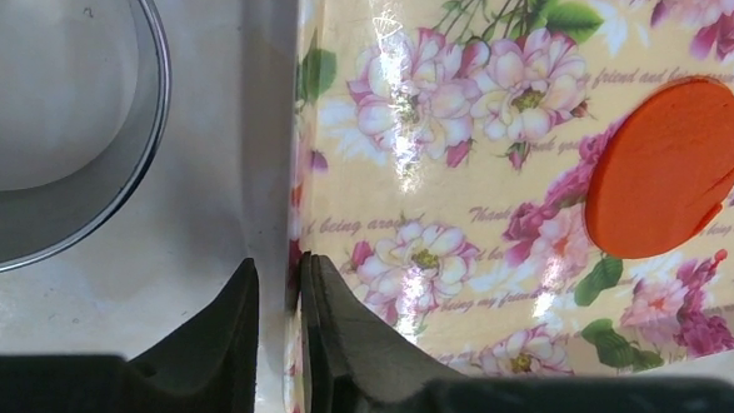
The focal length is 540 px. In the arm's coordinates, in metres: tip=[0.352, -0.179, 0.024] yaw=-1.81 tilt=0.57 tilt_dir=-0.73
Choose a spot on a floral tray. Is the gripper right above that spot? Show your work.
Floral tray: at (504, 14)
Where the gripper would land: (279, 258)
Offset right in the picture ≈ 0.060 m
Offset up in the picture ≈ 0.066 m
Picture right, in the arm's axes = (cos(yaw), sin(yaw)) = (cos(-1.81), sin(-1.81)) = (-0.237, -0.972)
Picture up, in the arm's axes = (-sin(yaw), cos(yaw)) = (0.972, -0.237)
Move = offset right * picture right + offset up * picture up = 0.060 * (-0.237, -0.972) + 0.066 * (0.972, -0.237) = (0.050, -0.074) m
New position = tip + move = (0.352, -0.179) + (0.050, -0.074) = (0.402, -0.253) m
Distance to move = sqrt(0.050^2 + (-0.074)^2) = 0.089 m
Lined up (within 0.02 m)? 0.089 >= 0.02, so no
